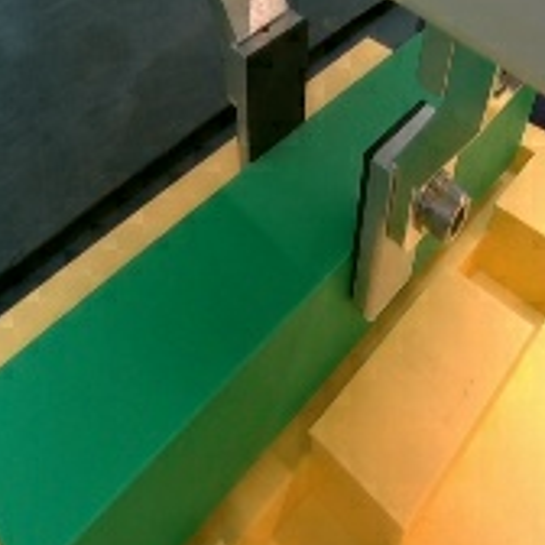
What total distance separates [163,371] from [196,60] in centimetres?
23.5

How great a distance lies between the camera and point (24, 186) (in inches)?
10.25

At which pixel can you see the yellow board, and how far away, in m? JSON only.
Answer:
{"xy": [533, 468], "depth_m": 0.141}

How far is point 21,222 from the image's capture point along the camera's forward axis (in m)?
0.258

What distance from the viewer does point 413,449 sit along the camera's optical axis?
5.34 inches

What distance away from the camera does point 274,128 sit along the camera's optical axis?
0.152 m

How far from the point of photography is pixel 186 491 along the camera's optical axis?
11.3 cm

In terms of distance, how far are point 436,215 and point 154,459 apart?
70 mm

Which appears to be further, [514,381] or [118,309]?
[514,381]

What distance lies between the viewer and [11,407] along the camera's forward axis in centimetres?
10.2

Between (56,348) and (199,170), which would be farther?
(199,170)

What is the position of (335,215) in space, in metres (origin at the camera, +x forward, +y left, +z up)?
(0.134, -0.017, 0.011)

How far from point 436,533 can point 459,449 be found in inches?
0.72

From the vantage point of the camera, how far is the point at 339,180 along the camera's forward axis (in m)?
0.142

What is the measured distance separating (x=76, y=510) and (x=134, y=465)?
0.012 m

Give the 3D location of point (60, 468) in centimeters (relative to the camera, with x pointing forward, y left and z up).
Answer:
(9.6, 4.0, -2.8)

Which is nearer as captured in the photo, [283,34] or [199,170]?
[283,34]

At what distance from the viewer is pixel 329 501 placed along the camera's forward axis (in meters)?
0.150
